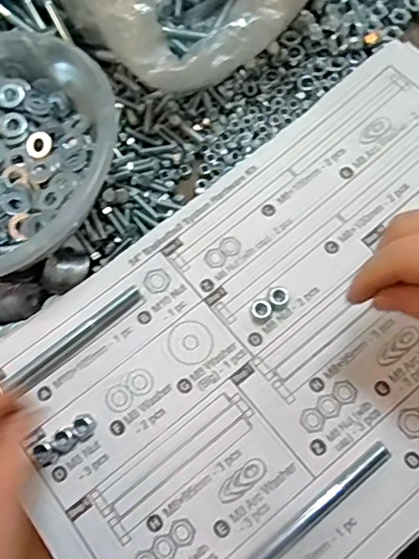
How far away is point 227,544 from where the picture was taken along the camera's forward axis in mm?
308

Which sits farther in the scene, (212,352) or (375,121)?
(375,121)

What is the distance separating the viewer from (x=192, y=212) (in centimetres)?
38.3

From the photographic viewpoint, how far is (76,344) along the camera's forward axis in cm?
34.9

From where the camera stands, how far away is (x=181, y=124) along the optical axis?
427mm

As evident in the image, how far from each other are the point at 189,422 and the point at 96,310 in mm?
95

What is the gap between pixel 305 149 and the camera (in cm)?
39.5

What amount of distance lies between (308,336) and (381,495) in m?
0.098

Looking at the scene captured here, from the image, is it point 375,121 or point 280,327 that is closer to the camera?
point 280,327

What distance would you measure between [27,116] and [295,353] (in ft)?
0.852

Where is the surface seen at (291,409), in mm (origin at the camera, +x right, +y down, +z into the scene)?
(48, 78, 335)

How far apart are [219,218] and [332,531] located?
0.204 metres

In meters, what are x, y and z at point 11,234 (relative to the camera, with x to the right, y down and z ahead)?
(-0.137, -0.031, 0.366)

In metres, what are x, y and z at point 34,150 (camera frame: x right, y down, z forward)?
(-0.130, -0.095, 0.393)

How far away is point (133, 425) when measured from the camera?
0.332 metres

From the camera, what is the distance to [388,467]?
0.323 metres

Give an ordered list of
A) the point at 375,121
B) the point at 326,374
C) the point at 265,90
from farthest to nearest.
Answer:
1. the point at 265,90
2. the point at 375,121
3. the point at 326,374

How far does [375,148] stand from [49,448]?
293 mm

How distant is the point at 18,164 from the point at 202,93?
0.513 feet

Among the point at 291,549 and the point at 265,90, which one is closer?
the point at 291,549

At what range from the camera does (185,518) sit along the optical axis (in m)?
0.313

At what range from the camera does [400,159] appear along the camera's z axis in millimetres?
385

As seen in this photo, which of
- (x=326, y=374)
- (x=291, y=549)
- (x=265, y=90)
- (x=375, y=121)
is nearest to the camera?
(x=291, y=549)
